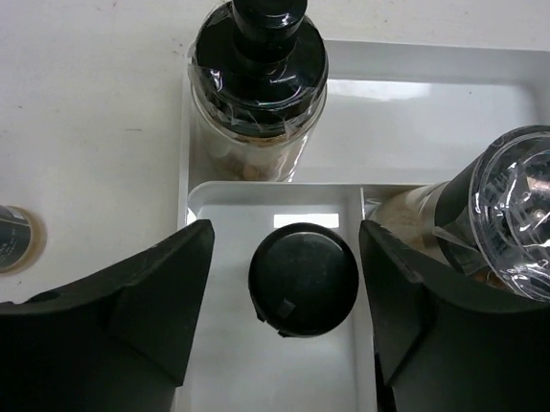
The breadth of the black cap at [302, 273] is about 40 mm.
